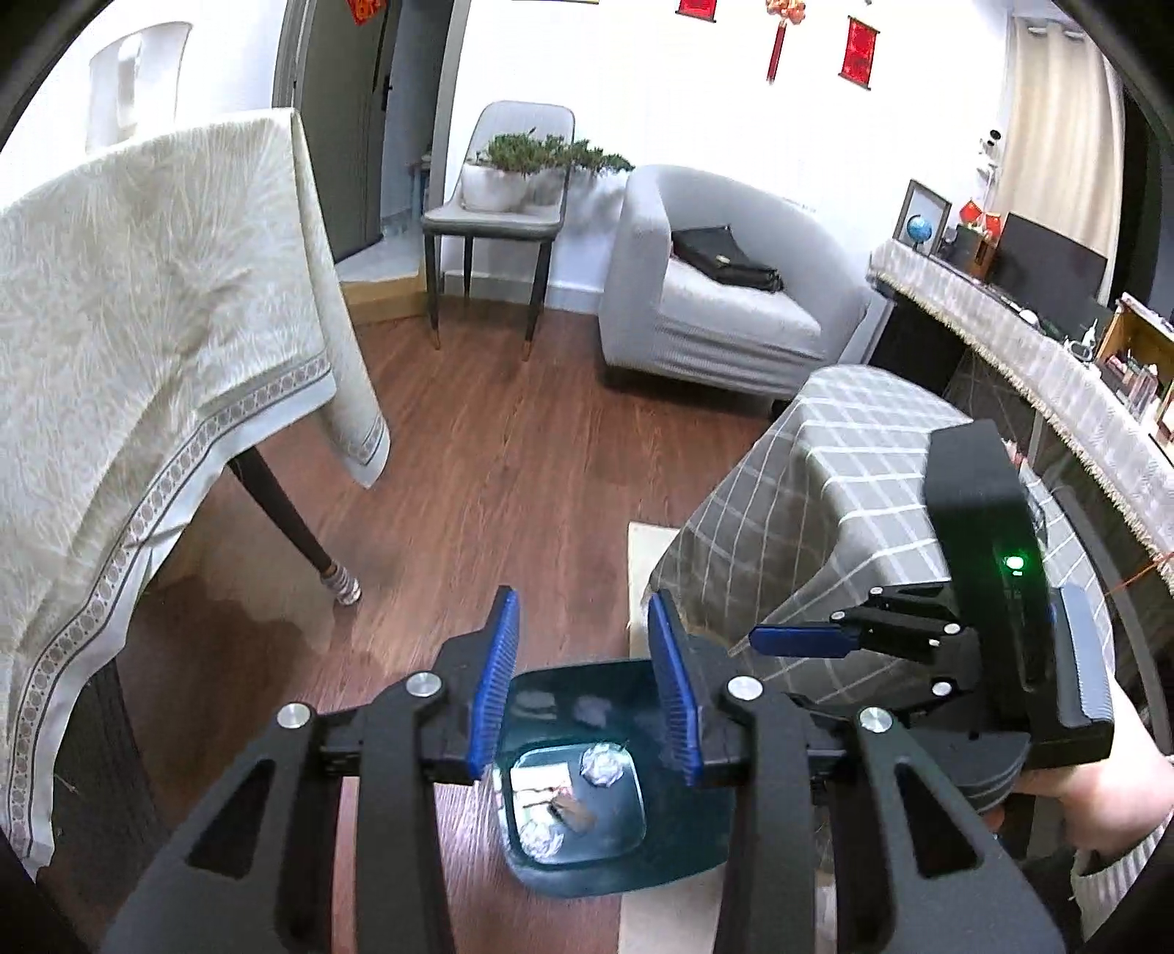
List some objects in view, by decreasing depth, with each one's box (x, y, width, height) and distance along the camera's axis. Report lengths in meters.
1. black bag: [671, 225, 113, 68], 1.232 m
2. small blue globe: [907, 215, 26, 29], 1.198 m
3. gray chair: [421, 101, 154, 259], 1.112 m
4. gray chair: [599, 166, 271, 234], 1.086 m
5. green potted plant: [461, 129, 86, 84], 1.078 m
6. dark green trash bin: [493, 660, 241, 237], 0.480 m
7. gray plaid tablecloth: [649, 366, 465, 338], 0.275 m

